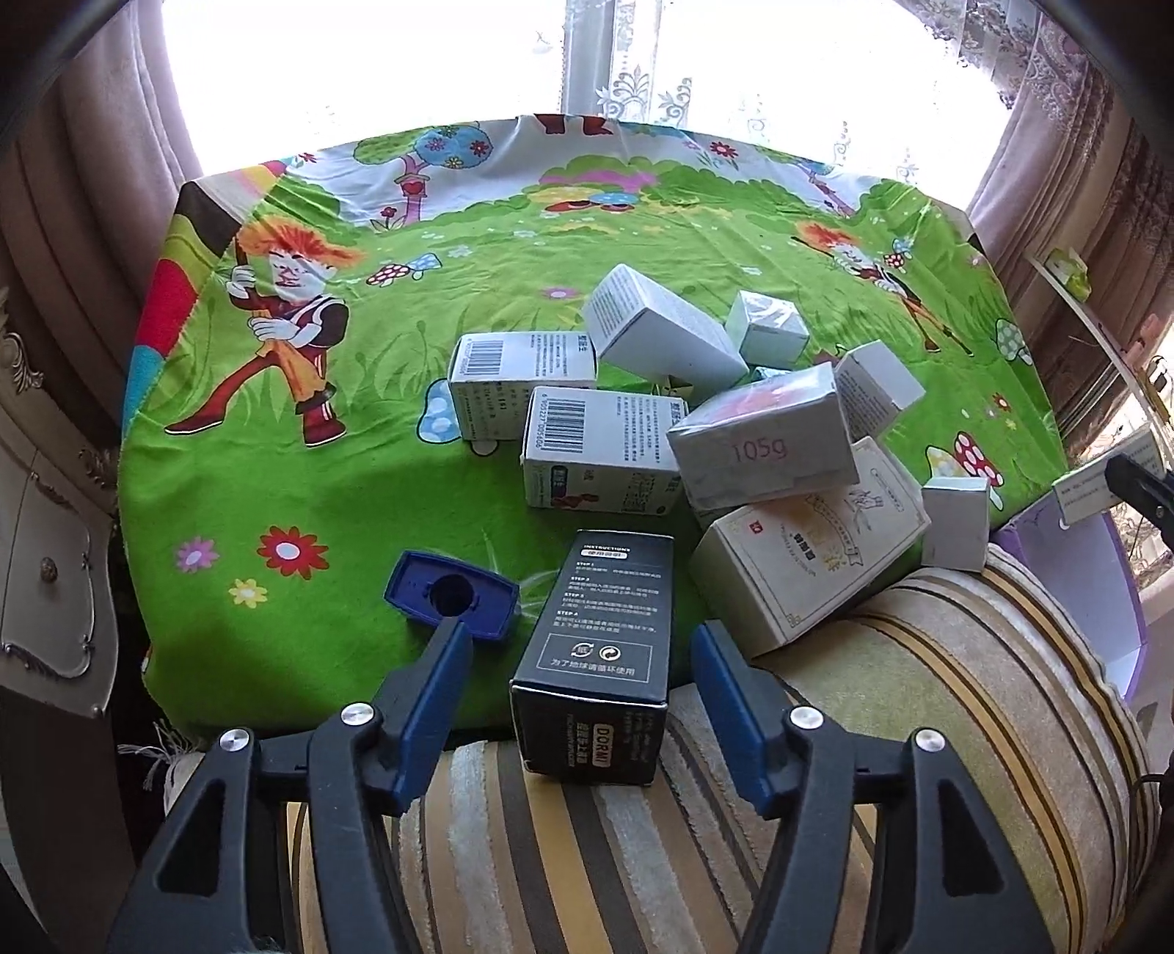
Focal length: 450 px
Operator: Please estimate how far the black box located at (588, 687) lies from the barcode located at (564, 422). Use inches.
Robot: 4.5 inches.
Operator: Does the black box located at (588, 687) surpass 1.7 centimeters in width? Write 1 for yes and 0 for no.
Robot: 1
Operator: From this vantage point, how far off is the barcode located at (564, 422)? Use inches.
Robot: 7.2 inches.
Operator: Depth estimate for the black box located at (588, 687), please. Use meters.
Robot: 0.101 meters.
